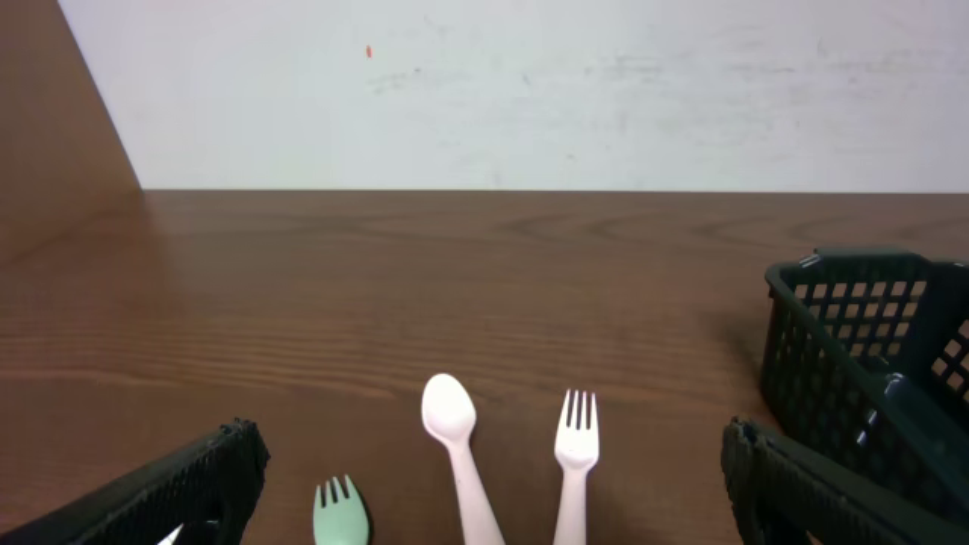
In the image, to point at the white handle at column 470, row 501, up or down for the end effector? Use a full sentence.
Going by the hand-eye camera, the hand must shift toward the white handle at column 470, row 501 down.

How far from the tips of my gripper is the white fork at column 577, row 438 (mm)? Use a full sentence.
From the end effector fingertips to the white fork at column 577, row 438 it is 215mm.

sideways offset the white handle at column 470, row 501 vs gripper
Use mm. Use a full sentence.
The off-center distance of the white handle at column 470, row 501 from the gripper centerline is 9mm to the left.

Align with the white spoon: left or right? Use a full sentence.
The white spoon lies to the gripper's left.

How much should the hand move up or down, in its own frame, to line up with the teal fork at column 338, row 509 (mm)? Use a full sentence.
In the gripper frame, the vertical correction needed to align with the teal fork at column 338, row 509 is 148mm down.

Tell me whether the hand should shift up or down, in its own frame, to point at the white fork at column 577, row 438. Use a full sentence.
In the gripper frame, the vertical direction toward the white fork at column 577, row 438 is down.

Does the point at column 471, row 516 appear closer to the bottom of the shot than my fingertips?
Yes.

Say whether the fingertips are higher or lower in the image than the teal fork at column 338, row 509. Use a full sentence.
In the image, the fingertips appear higher than the teal fork at column 338, row 509.

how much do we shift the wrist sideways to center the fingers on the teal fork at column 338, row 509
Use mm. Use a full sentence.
The side offset from the fingertips to the teal fork at column 338, row 509 works out to 77mm to the left.

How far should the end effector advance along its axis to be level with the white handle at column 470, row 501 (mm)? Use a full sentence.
Looking down the gripper's axis, the fingertips are behind the white handle at column 470, row 501 by 107mm.

